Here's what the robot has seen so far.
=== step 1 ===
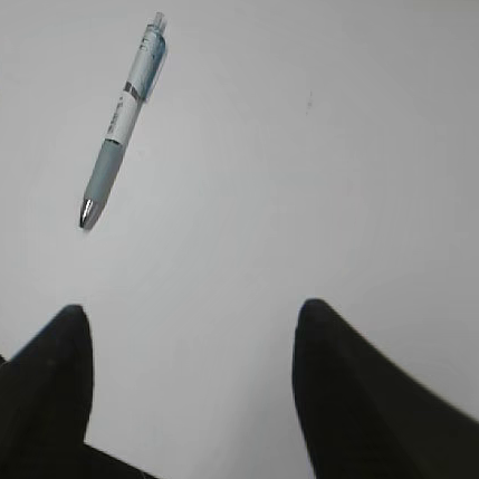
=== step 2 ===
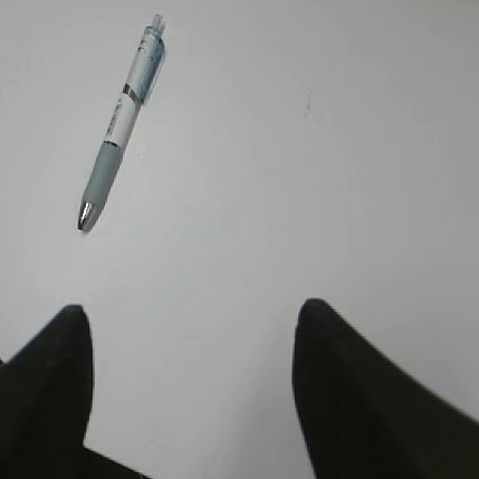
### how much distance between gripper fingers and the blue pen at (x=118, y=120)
approx. 22.9 centimetres

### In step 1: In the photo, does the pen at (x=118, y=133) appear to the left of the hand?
yes

